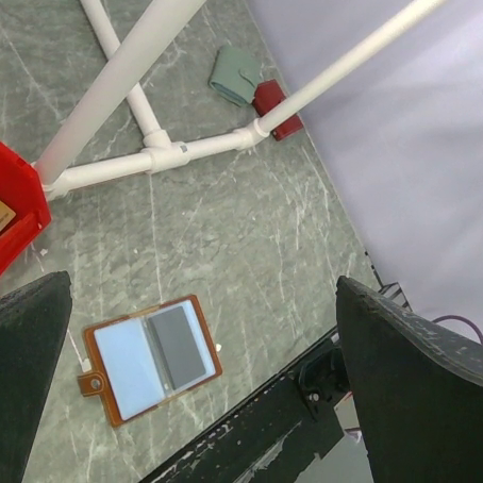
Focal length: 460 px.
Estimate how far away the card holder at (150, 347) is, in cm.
49.4
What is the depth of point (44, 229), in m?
0.492
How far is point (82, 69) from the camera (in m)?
0.600
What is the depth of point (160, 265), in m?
0.571
